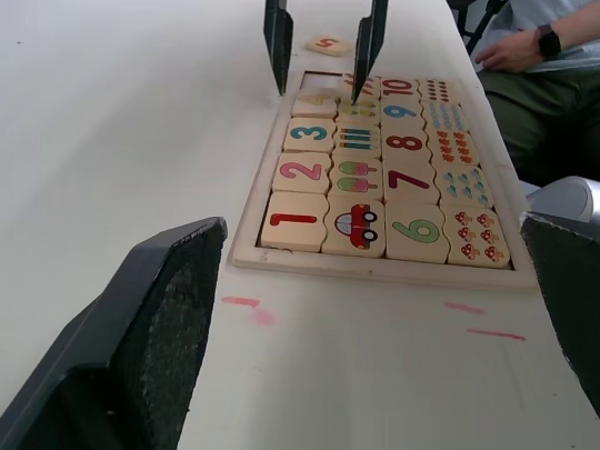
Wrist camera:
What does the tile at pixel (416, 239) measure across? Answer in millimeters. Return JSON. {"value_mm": 27}
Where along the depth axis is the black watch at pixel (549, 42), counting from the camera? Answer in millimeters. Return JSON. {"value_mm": 877}
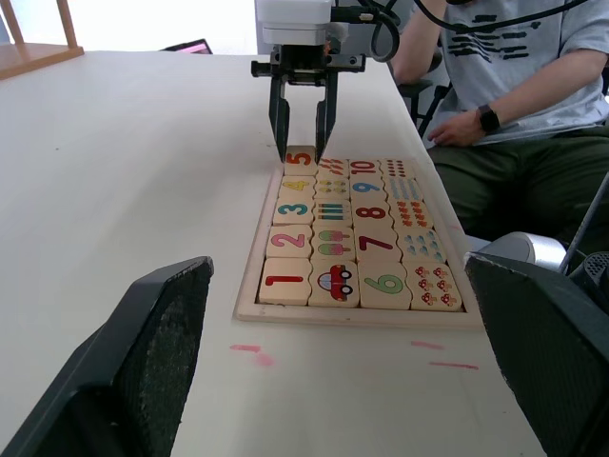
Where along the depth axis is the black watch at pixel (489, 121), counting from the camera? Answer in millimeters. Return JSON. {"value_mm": 902}
